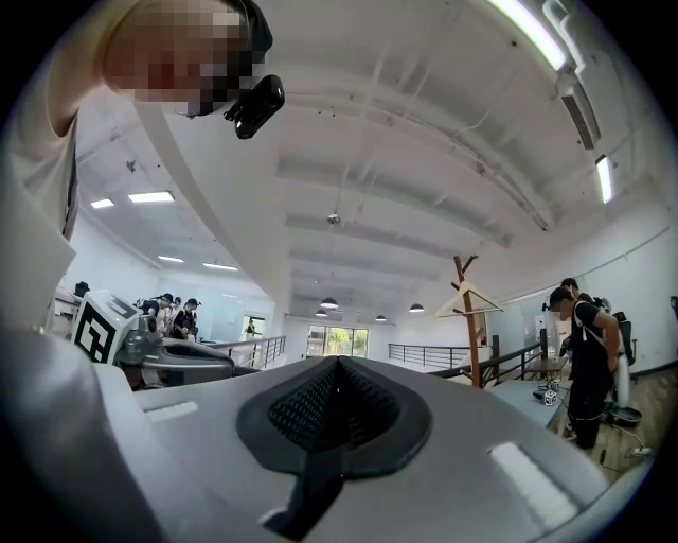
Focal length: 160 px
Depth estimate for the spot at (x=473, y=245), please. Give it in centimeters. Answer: About 359.1 cm.
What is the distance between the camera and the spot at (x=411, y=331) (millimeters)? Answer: About 6642 mm.
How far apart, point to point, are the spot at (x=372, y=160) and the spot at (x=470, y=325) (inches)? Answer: About 92.8 in.
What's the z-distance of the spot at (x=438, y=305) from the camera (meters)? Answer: About 5.421 m.
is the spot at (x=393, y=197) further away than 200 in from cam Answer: No.
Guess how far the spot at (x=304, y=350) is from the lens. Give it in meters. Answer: About 7.032 m.
